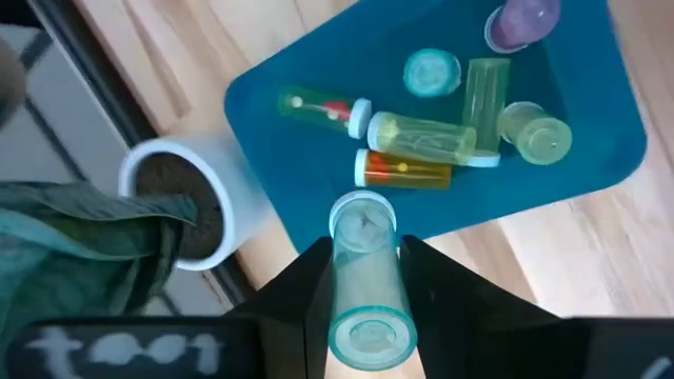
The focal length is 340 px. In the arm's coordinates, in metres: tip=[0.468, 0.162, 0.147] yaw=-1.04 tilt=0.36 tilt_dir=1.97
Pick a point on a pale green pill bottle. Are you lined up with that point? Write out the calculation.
Pale green pill bottle: at (362, 279)
Where the gripper would land: (371, 252)
Offset right in the picture ≈ 0.005 m (measured parallel to the ground, though from here the point appears left of the landing spot)
Offset up in the picture ≈ 0.005 m (measured parallel to the ground, though from here the point appears below the landing spot)
Picture right, in the arm's axes = (cos(yaw), sin(yaw)) = (cos(-1.04), sin(-1.04)) = (0.506, -0.862)
Picture up, in the arm's axes = (-sin(yaw), cos(yaw)) = (0.862, 0.506)
Move = offset right × picture right + offset up × picture up = 0.005 × (0.506, -0.862) + 0.005 × (0.862, 0.506) = (0.007, -0.002) m
Target = tip + move = (0.468, 0.162) + (0.007, -0.002) = (0.475, 0.160) m
Distance to move = √(0.007² + (-0.002)²) = 0.007 m
Lined up (within 0.02 m)? 0.007 < 0.02, so yes
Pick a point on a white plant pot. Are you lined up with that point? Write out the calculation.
White plant pot: at (244, 192)
Where the gripper would land: (371, 252)
Offset right in the picture ≈ -0.111 m
Offset up in the picture ≈ -0.015 m (measured parallel to the ground, though from here the point appears above the landing spot)
Picture right, in the arm's axes = (cos(yaw), sin(yaw)) = (cos(-1.04), sin(-1.04)) = (0.506, -0.862)
Picture up, in the arm's axes = (-sin(yaw), cos(yaw)) = (0.862, 0.506)
Move = offset right × picture right + offset up × picture up = -0.111 × (0.506, -0.862) + (-0.015) × (0.862, 0.506) = (-0.069, 0.088) m
Target = tip + move = (0.468, 0.162) + (-0.069, 0.088) = (0.399, 0.250) m
Distance to move = √((-0.069)² + 0.088²) = 0.112 m
Lined up (within 0.02 m)? 0.112 ≥ 0.02, so no
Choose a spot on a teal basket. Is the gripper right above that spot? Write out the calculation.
Teal basket: at (590, 158)
Where the gripper would land: (371, 252)
Offset right in the picture ≈ 0.083 m
Offset up in the picture ≈ 0.017 m
Picture right, in the arm's axes = (cos(yaw), sin(yaw)) = (cos(-1.04), sin(-1.04)) = (0.506, -0.862)
Picture up, in the arm's axes = (-sin(yaw), cos(yaw)) = (0.862, 0.506)
Move = offset right × picture right + offset up × picture up = 0.083 × (0.506, -0.862) + 0.017 × (0.862, 0.506) = (0.057, -0.063) m
Target = tip + move = (0.468, 0.162) + (0.057, -0.063) = (0.525, 0.099) m
Distance to move = √(0.057² + (-0.063)²) = 0.085 m
Lined up (within 0.02 m)? 0.085 ≥ 0.02, so no
